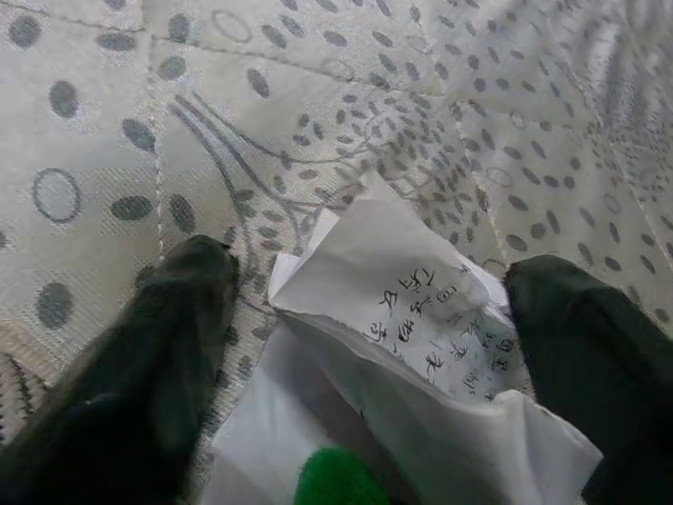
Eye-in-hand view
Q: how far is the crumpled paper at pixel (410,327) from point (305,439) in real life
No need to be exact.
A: Approximately 3 cm
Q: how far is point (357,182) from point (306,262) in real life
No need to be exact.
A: Approximately 4 cm
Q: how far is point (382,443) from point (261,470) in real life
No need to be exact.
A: Approximately 2 cm
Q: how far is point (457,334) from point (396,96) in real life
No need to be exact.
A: Approximately 8 cm
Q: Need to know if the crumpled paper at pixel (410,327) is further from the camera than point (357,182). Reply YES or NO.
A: NO
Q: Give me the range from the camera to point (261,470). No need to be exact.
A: Approximately 8 cm
